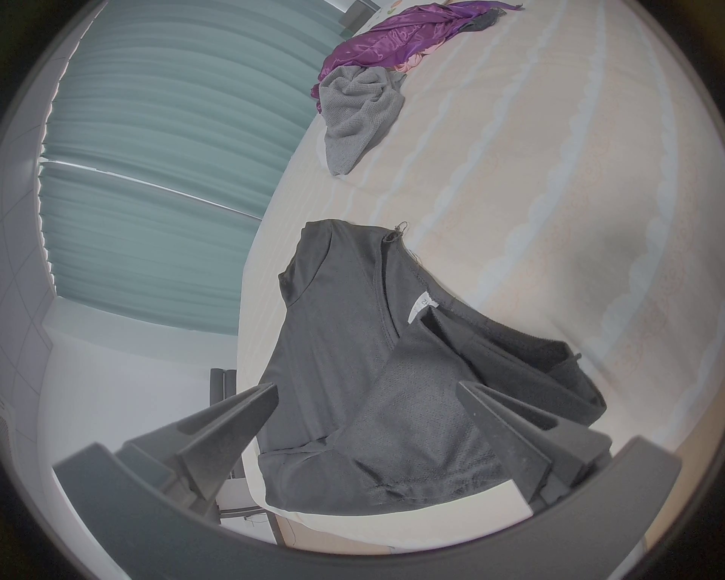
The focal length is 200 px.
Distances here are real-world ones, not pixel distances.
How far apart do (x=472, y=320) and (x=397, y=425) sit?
9.8 centimetres

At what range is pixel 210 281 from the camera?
1721mm

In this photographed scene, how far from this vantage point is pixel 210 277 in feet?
5.559

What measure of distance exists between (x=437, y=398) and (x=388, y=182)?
0.230 metres

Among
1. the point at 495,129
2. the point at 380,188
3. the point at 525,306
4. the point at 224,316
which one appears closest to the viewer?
the point at 525,306

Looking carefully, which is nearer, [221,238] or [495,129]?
[495,129]

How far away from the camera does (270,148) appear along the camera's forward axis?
1.152 meters

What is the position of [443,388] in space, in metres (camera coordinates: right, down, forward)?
(0.054, 0.065, 0.115)

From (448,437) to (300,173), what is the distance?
770 mm

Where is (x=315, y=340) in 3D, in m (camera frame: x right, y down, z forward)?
(-0.066, 0.071, 0.268)

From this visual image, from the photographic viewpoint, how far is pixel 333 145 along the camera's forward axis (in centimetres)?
29.9

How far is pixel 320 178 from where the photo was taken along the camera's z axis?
40.9 centimetres

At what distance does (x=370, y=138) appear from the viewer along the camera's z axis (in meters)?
0.248

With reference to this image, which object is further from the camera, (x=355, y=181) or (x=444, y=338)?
(x=355, y=181)

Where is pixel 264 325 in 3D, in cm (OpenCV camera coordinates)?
(-27.4, 10.0, 50.9)

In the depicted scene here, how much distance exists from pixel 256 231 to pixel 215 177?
56.7cm

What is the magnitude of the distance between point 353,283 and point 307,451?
243 mm

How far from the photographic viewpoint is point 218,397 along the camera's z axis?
1.661 m

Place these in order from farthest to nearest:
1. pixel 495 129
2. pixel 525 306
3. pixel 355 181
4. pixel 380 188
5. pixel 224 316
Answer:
1. pixel 224 316
2. pixel 355 181
3. pixel 380 188
4. pixel 495 129
5. pixel 525 306

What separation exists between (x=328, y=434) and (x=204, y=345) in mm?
2789

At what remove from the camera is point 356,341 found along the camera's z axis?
0.672ft

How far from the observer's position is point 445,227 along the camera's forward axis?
154mm
